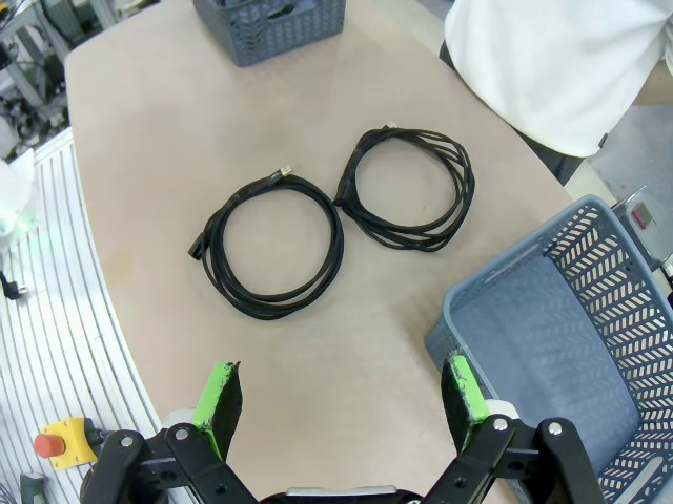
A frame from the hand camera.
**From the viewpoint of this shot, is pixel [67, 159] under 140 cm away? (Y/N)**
Y

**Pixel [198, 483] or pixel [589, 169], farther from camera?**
pixel [589, 169]

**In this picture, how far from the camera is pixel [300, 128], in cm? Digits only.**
50.2

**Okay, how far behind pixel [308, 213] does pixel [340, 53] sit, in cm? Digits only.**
11.0

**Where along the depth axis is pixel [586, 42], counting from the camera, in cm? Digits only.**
33.7

